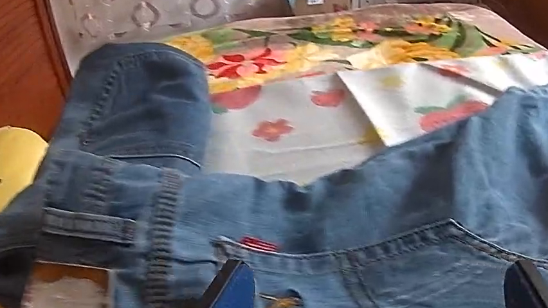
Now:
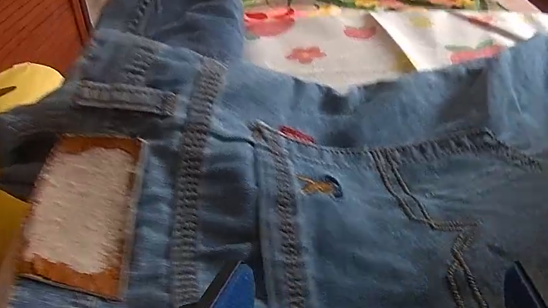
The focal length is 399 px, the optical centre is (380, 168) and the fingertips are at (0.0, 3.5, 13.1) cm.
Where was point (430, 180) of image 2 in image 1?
[394, 282]
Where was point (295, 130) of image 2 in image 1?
[258, 239]
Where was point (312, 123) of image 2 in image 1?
[276, 225]
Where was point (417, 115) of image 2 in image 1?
[381, 206]
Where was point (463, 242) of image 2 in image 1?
out of view
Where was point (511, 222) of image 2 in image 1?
out of view
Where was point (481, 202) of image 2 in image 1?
[444, 305]
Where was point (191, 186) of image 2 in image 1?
out of view
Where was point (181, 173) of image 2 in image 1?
[149, 300]
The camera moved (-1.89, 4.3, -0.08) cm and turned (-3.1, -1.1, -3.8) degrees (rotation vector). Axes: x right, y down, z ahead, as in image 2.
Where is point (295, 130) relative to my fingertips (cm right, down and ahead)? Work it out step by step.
Match in image 1: (258, 239)
Lens distortion: small
Without the rotation = (258, 239) rotated by (3.1, 1.1, 3.8) degrees = (264, 209)
Shift in y = 209 − 130 = 79 px
Pixels from centre = 209 − 168 = 41 px
Depth = (focal length × move down − pixels from centre × move ahead) ÷ shift = (399 × 4.3 − 41 × (-0.08)) ÷ 79 = (1715.7 − (-3.28)) ÷ 79 = 1718.98 ÷ 79 = 21.8 cm
Right of the camera = (x − centre x) × depth ÷ focal length = (295 − 380) × 21.8 ÷ 399 = -4.6 cm
Down from the camera = (y − centre y) × depth ÷ focal length = (130 − 168) × 21.8 ÷ 399 = -2.1 cm
From the fingertips = (right, down, depth) − fingertips = (-4.6, -2.1, 21.8) − (0.0, 3.5, 13.1) = (-4.6, -5.6, 8.7) cm
Would closing now pinch that exact spot? no
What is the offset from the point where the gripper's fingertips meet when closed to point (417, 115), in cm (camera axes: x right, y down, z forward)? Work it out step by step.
Match in image 1: (381, 206)
Lens distortion: small
Without the rotation = (381, 206) rotated by (3.1, 1.1, 3.8) degrees = (387, 185)
Shift in y = 185 − 115 = 70 px
Pixels from centre = 185 − 168 = 17 px
Depth = (focal length × move down − pixels from centre × move ahead) ÷ shift = (399 × 4.3 − 17 × (-0.08)) ÷ 70 = (1715.7 − (-1.36)) ÷ 70 = 1717.06 ÷ 70 = 24.5 cm
Right of the camera = (x − centre x) × depth ÷ focal length = (417 − 380) × 24.5 ÷ 399 = 2.3 cm
Down from the camera = (y − centre y) × depth ÷ focal length = (115 − 168) × 24.5 ÷ 399 = -3.3 cm
From the fingertips = (right, down, depth) − fingertips = (2.3, -3.3, 24.5) − (0.0, 3.5, 13.1) = (2.3, -6.8, 11.4) cm
Would closing now pinch that exact spot? no
